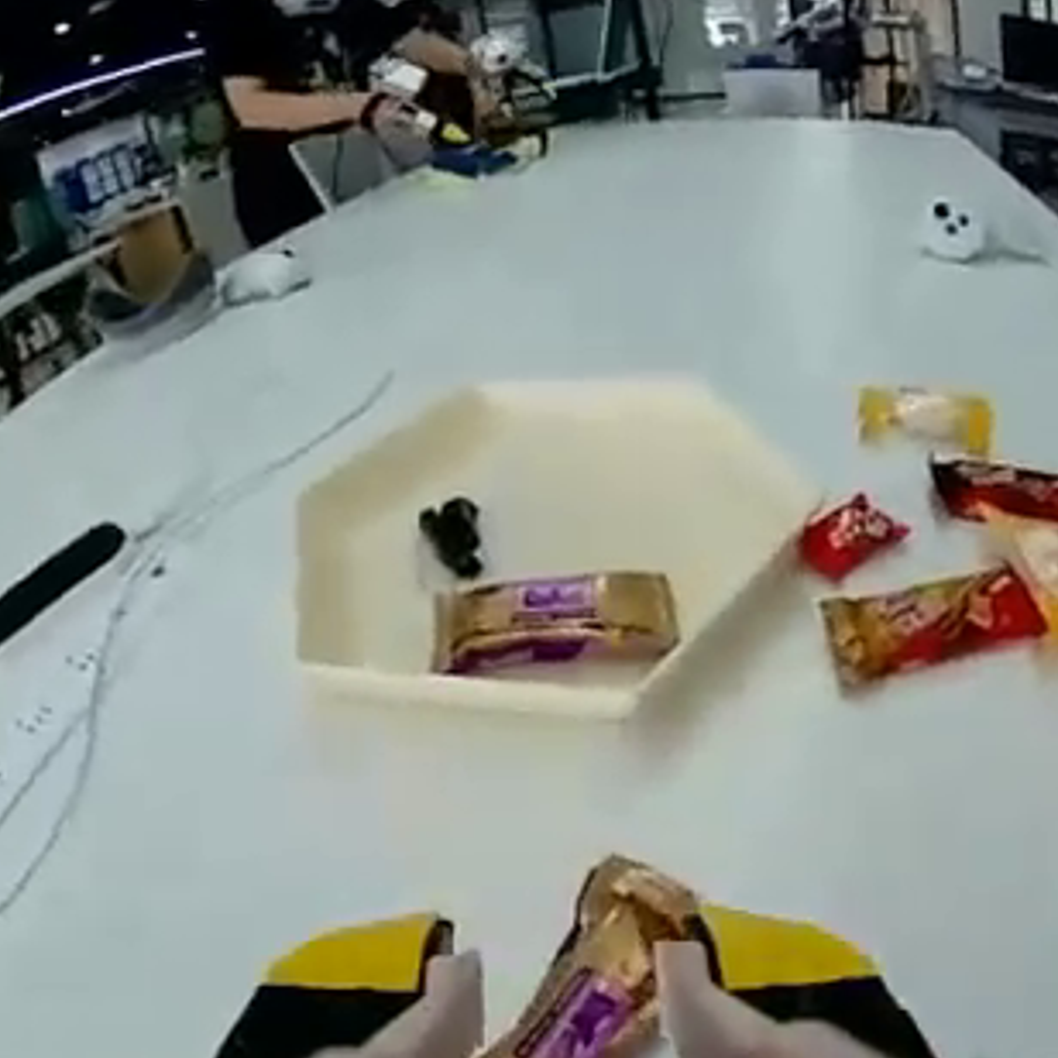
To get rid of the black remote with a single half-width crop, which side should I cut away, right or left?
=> Left
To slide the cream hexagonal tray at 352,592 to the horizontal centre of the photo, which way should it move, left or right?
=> Right
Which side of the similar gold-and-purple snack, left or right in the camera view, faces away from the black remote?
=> Right
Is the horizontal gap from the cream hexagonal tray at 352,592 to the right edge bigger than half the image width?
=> Yes
